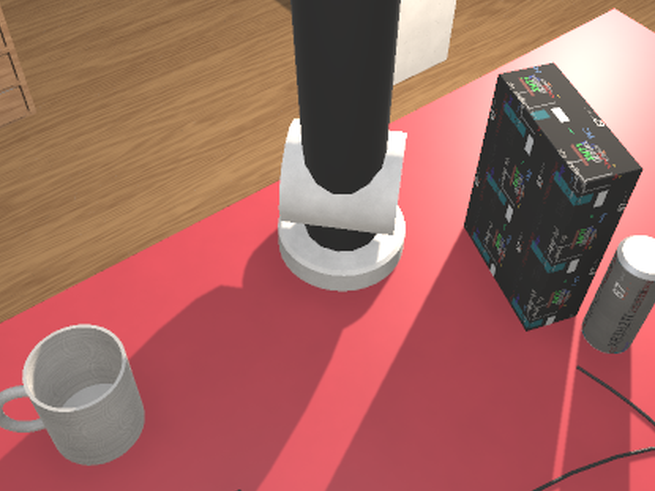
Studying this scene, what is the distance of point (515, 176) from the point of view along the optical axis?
29.54 inches

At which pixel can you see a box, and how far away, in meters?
(546, 193), 0.700 meters

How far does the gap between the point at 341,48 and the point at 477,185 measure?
0.322 metres

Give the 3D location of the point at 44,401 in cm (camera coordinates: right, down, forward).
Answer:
(-24.9, 13.7, 71.0)

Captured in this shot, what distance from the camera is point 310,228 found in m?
0.833

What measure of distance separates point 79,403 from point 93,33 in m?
2.000

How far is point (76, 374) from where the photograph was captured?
741mm

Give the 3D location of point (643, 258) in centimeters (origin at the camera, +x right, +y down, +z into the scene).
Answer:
(28.9, 1.1, 70.8)

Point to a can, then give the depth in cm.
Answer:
[627, 292], 72.0 cm

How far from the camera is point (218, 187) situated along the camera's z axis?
2093 mm

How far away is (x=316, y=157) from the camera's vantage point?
0.712m

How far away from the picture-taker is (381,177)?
74.8cm

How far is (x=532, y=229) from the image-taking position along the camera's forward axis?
74.4 cm

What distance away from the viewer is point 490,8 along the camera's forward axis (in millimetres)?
2646
